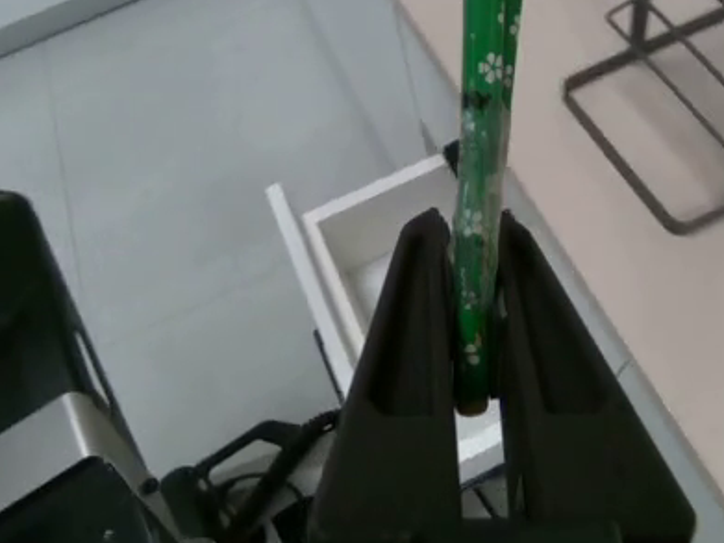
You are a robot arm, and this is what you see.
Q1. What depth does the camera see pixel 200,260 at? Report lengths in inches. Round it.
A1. 54 inches

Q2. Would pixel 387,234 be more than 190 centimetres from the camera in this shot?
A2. Nope

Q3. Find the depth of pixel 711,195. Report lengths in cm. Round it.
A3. 30 centimetres

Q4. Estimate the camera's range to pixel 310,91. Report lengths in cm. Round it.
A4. 149 centimetres

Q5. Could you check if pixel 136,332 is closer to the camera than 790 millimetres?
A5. Nope

